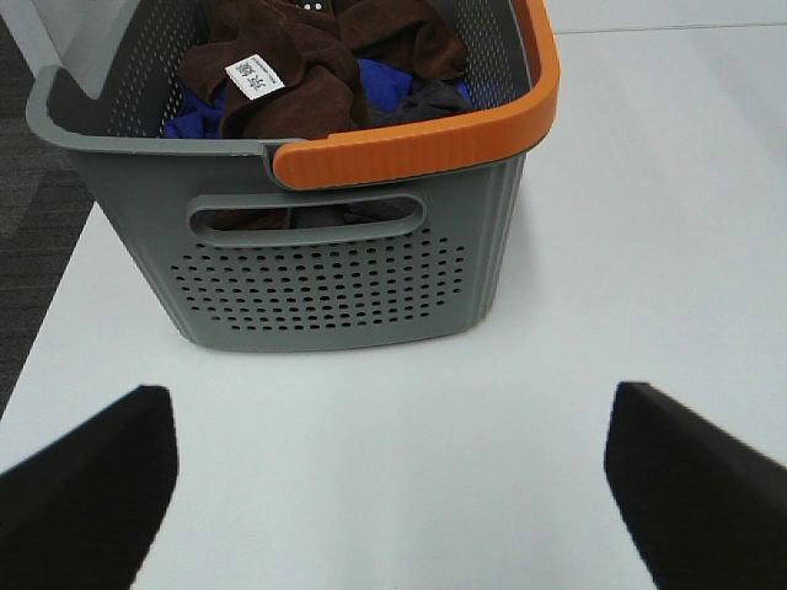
- Which way must the small white label move to be centred horizontally in the photo, right or left?
= right
- In the wrist camera's frame, what's the left/right, up/down and forward/back translation from the small white label at (252, 74) to the blue cloth at (198, 119)? (in cm) Count right and down and forward as positive.
= -5.4, +1.8, +5.4
